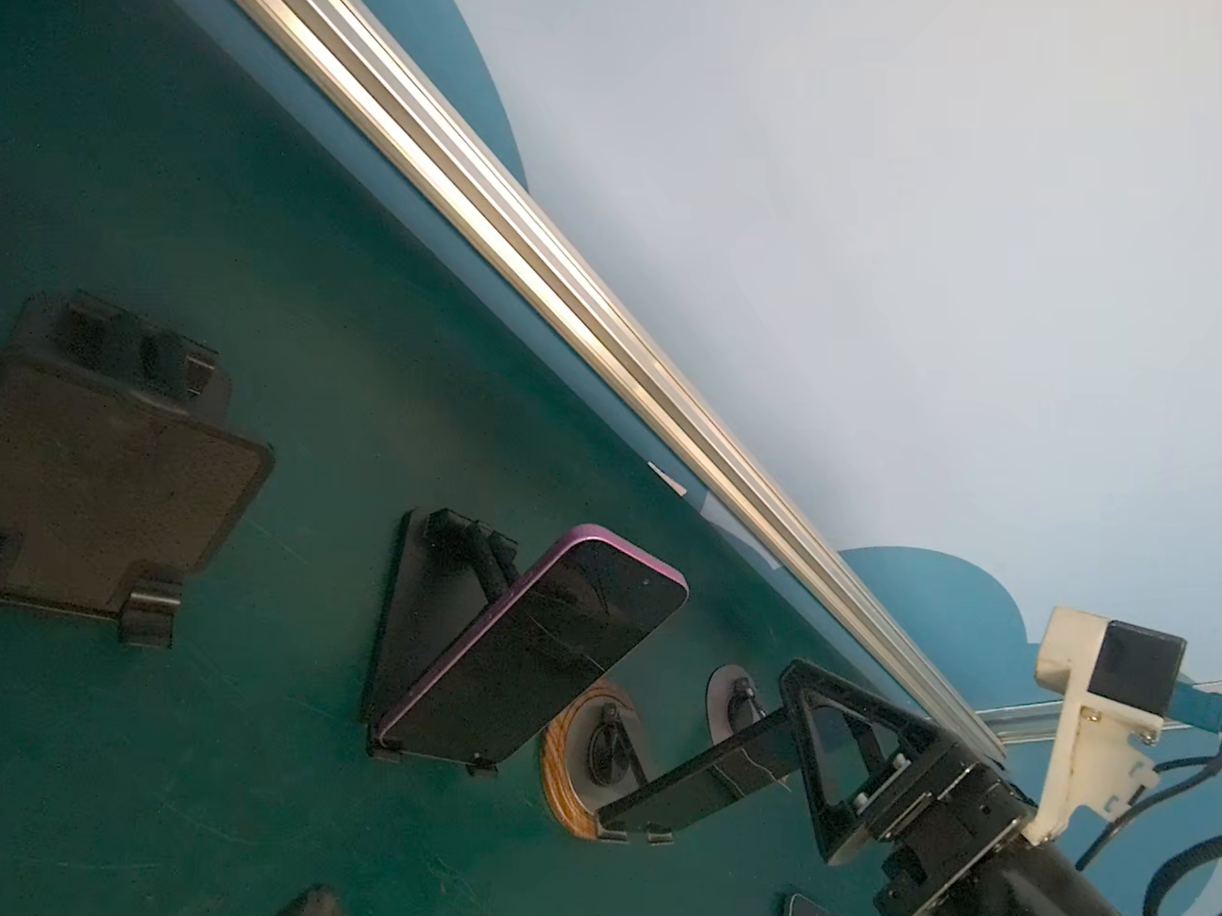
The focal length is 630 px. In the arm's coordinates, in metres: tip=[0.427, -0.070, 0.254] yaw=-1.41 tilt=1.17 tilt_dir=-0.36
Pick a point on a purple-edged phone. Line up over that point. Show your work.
Purple-edged phone: at (596, 591)
Going straight down, the gripper lands at: (155, 901)
Gap right in the image ≈ 0.088 m
Gap up in the image ≈ 0.104 m
Image right, in the arm's axes = (cos(yaw), sin(yaw)) = (cos(-1.41), sin(-1.41)) = (0.160, -0.987)
Image up, in the arm's axes = (-sin(yaw), cos(yaw)) = (0.987, 0.160)
Move = gap right × image right + gap up × image up = 0.088 × (0.160, -0.987) + 0.104 × (0.987, 0.160) = (0.117, -0.070) m
Goal = tip + move = (0.427, -0.070) + (0.117, -0.070) = (0.544, -0.140) m
Length of the move = √(0.117² + (-0.070)²) = 0.136 m
Lined up to begin with (within 0.02 m)? 0.136 ≥ 0.02, so no
